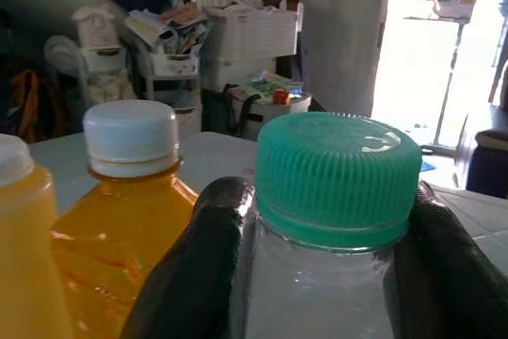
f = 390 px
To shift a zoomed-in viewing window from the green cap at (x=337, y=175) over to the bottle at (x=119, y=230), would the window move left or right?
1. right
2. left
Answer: 2.
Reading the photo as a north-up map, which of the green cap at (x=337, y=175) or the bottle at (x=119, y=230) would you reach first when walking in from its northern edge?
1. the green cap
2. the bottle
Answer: 1.
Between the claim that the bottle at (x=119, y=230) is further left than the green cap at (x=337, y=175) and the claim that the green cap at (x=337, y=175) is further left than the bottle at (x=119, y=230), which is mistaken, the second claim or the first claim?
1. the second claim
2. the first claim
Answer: 1.
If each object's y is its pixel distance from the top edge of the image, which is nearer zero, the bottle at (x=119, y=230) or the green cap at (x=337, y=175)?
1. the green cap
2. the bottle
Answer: 1.
